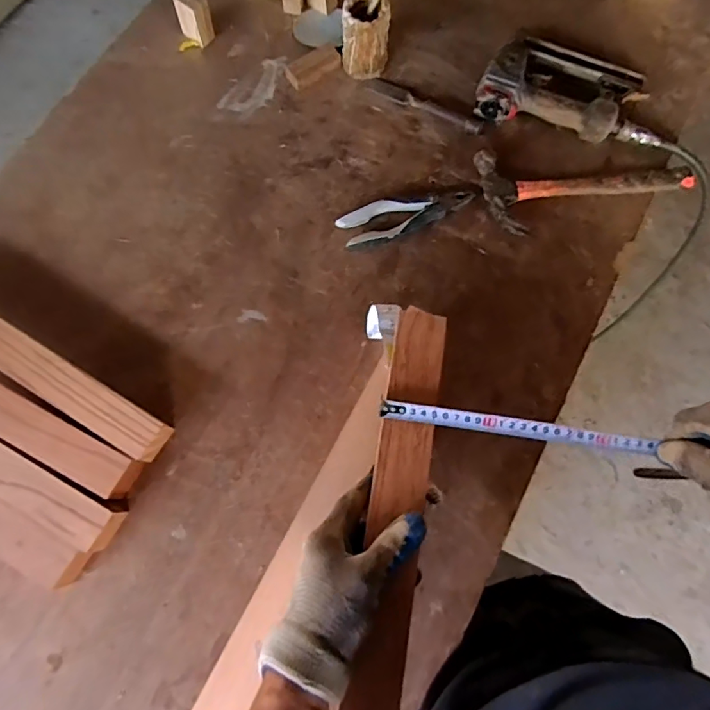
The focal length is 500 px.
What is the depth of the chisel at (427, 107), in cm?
76.0
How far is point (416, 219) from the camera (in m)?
0.692
